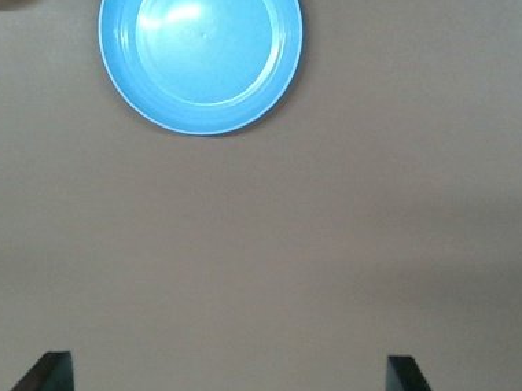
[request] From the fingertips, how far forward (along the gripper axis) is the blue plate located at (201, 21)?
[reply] 387 millimeters
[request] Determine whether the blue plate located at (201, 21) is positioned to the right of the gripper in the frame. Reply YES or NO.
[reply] NO
